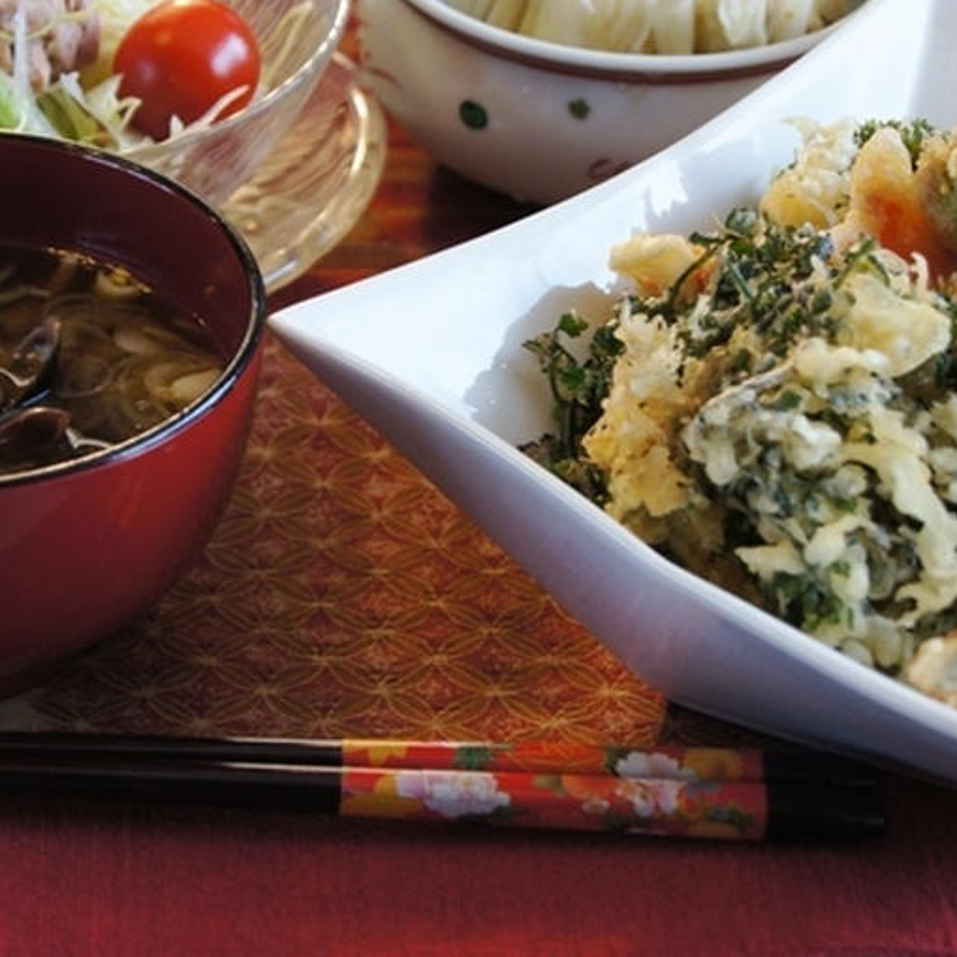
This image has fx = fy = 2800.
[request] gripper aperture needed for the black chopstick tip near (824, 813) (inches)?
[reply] 0.3 inches
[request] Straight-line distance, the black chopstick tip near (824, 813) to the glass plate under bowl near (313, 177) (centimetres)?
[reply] 20.6 centimetres
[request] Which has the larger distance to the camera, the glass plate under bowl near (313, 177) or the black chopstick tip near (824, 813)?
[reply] the glass plate under bowl
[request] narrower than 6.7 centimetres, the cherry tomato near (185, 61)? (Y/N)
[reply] Y
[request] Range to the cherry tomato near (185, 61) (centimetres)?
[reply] 59.8 centimetres
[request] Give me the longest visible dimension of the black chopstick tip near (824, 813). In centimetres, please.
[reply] 1.8 centimetres
